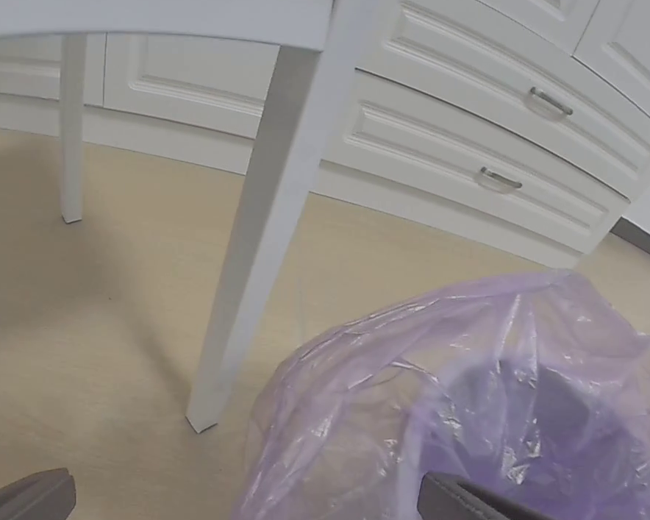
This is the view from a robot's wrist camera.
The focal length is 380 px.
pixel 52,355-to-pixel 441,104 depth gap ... 35.1 cm
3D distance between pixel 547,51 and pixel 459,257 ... 44.1 cm
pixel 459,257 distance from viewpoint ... 82.6 cm
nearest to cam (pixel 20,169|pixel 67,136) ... pixel 67,136
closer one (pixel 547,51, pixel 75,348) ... pixel 75,348
